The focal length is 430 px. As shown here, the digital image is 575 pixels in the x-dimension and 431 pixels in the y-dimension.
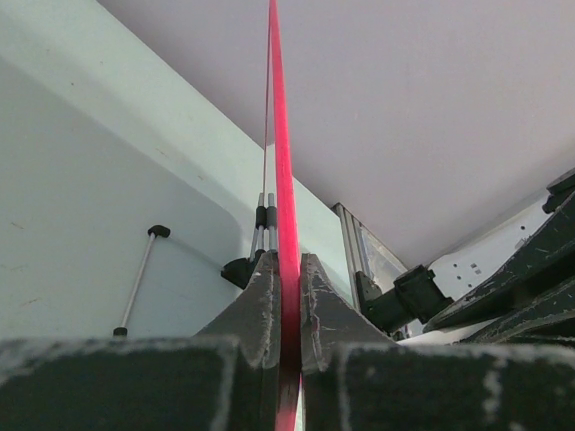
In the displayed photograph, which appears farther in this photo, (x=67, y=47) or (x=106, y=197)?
(x=67, y=47)

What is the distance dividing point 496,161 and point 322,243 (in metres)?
0.427

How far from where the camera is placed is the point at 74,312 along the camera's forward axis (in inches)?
13.29

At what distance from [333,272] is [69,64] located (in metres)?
0.494

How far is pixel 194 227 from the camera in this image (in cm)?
51.7

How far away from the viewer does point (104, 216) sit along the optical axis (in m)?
0.421

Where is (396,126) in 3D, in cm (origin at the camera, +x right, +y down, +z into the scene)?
(21.8, -17.8, 85.0)

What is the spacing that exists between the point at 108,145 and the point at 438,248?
802 mm

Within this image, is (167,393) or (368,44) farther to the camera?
(368,44)

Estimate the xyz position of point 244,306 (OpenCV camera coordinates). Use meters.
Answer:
(-0.009, 0.020, 0.095)

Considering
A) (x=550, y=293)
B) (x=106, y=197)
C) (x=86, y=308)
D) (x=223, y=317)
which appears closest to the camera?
(x=223, y=317)

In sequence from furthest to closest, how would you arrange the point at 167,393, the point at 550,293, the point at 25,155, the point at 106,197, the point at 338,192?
the point at 338,192 > the point at 106,197 > the point at 25,155 > the point at 550,293 > the point at 167,393

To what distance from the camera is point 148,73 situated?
0.669 meters

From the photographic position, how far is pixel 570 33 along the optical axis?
737 millimetres

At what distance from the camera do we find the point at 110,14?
698 millimetres

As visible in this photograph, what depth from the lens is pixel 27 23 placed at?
0.518 metres

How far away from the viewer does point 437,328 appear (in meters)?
0.212

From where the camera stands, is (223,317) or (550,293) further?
(550,293)

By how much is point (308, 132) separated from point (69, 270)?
1.934ft

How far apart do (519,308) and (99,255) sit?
33.6 cm

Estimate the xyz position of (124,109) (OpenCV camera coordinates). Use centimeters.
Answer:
(-21.1, -13.7, 55.8)

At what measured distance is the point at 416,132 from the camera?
0.857 m

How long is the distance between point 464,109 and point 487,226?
302 mm
